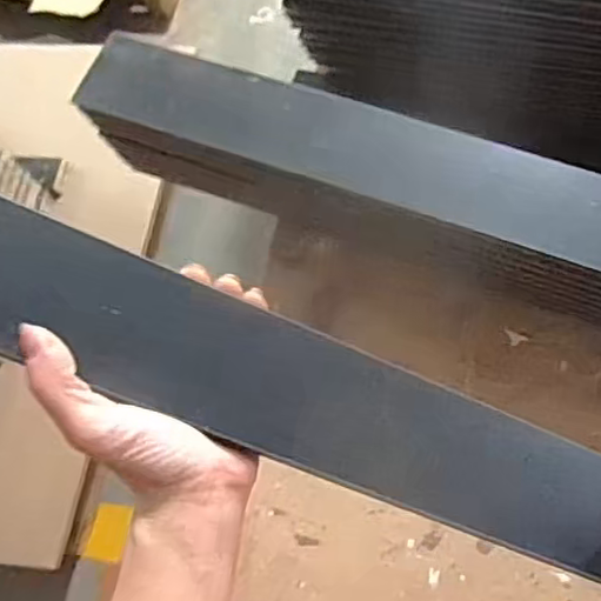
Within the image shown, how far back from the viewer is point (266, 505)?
0.610m

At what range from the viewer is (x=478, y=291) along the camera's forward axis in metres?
0.633

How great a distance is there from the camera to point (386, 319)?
2.149ft

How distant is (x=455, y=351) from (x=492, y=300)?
57 millimetres

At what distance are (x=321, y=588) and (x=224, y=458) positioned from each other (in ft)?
0.753

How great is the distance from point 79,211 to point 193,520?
1.328 m

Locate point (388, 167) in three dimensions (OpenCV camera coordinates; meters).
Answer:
(0.074, -0.103, 0.576)

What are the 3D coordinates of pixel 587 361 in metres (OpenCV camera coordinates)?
(0.252, 0.054, 0.599)

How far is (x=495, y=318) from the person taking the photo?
629 mm

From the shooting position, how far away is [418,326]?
0.642m

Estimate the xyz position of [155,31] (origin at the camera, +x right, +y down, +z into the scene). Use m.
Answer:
(-0.325, -0.651, 1.921)

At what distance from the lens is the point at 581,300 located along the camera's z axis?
60.9cm

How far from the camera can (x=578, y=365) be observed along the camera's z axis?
0.599 m

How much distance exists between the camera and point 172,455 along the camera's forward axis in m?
0.386

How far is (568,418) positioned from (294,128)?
32.9 cm

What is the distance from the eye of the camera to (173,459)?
386mm
